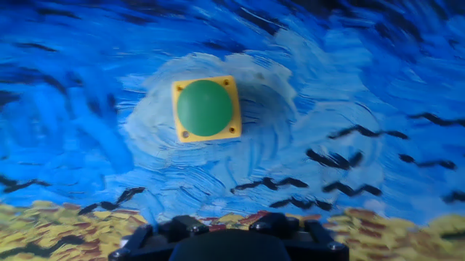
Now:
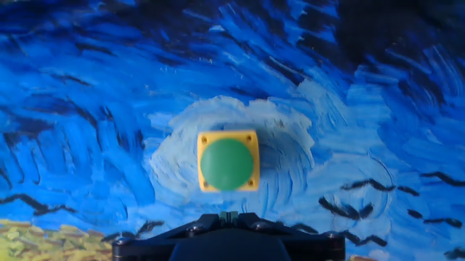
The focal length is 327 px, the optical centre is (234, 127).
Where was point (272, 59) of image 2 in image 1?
[245, 10]
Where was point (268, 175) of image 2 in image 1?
[251, 131]
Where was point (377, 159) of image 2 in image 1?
[361, 104]
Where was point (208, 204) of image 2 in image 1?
[190, 166]
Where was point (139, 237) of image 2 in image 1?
[119, 206]
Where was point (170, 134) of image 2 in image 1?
[145, 96]
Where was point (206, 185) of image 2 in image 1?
[185, 136]
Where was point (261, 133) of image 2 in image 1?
[240, 87]
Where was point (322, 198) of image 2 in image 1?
[309, 149]
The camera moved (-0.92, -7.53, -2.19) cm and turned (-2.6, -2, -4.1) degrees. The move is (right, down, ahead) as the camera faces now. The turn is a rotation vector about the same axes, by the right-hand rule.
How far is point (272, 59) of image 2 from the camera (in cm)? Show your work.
Match in image 1: (245, 10)
Lens distortion: small
Without the rotation = (245, 10) rotated by (2.6, 2, 4.1) degrees = (266, -6)
Disparity in y = -6 − 59 = -65 px
Pixels from centre = -6 − 127 = -133 px
Depth = (focal length × move down − pixels from centre × move ahead) / disparity = (327 × (-7.53) − (-133) × (-2.19)) / (-65) = (-2462.31 − 291.27) / (-65) = -2753.58 / (-65) = 42.4 cm
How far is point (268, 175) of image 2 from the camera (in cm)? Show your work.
Match in image 1: (251, 131)
Lens distortion: small
Without the rotation = (251, 131) rotated by (2.6, 2, 4.1) degrees = (263, 118)
Disparity in y = 118 − 175 = -57 px
Pixels from centre = 118 − 127 = -9 px
Depth = (focal length × move down − pixels from centre × move ahead) / disparity = (327 × (-7.53) − (-9) × (-2.19)) / (-57) = (-2462.31 − 19.71) / (-57) = -2482.02 / (-57) = 43.5 cm
